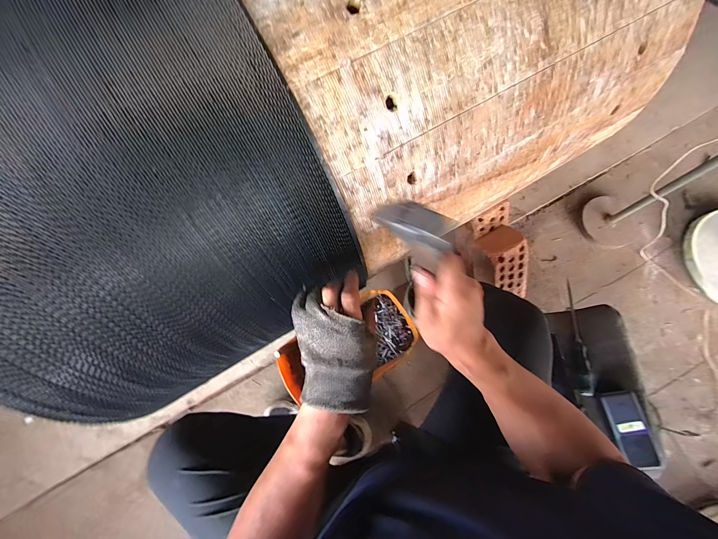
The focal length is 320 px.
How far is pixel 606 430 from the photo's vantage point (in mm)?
593

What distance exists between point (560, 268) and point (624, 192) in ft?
1.055

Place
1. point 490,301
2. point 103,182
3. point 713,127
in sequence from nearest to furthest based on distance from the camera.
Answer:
point 103,182
point 490,301
point 713,127

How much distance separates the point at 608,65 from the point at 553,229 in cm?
63.4

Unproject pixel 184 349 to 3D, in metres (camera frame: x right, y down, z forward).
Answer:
(-0.224, 0.102, 0.406)

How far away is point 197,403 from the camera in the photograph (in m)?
0.883

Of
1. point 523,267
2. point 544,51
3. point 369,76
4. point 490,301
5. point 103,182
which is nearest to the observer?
point 103,182

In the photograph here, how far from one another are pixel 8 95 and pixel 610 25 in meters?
0.676

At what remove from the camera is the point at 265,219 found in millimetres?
356

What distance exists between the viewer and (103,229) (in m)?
0.302

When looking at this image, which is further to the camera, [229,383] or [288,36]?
[229,383]

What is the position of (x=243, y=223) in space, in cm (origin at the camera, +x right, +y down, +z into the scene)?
(-12.8, -5.1, 34.8)

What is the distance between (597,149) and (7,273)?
1.424m

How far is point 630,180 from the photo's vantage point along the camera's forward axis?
1002mm

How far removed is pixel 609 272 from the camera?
3.149ft

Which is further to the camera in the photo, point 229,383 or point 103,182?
point 229,383

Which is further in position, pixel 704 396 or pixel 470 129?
pixel 704 396

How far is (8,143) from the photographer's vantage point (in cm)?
27.3

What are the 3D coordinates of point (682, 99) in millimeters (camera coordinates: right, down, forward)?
(1095, -576, 1072)

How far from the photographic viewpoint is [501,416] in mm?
382

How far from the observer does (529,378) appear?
374mm

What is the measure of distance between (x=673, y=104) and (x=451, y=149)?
1.208 meters

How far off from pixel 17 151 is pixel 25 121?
27 mm
